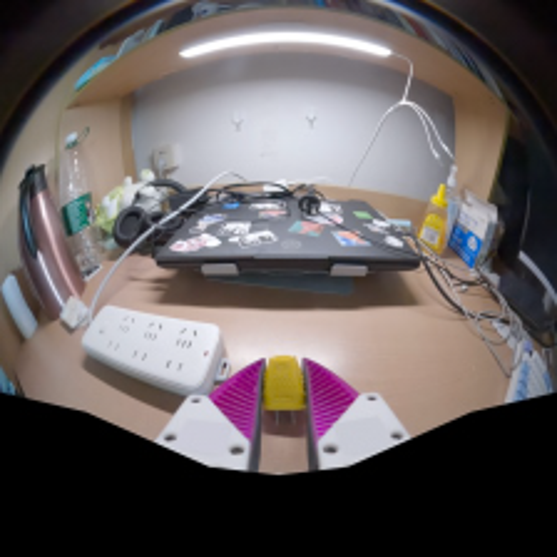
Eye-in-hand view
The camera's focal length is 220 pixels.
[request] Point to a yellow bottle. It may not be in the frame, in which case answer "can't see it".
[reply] (438,217)
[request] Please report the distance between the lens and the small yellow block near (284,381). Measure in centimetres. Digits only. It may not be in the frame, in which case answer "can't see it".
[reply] 13.1
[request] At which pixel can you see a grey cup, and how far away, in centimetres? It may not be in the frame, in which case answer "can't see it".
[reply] can't see it
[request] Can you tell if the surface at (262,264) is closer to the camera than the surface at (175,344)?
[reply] Nope.
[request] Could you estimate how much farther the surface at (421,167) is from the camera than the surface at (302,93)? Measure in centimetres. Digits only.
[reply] 8.5
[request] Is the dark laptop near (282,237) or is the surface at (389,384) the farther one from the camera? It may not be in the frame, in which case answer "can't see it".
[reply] dark laptop near (282,237)
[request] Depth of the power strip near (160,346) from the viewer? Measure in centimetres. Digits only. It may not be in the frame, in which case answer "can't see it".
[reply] 17.5
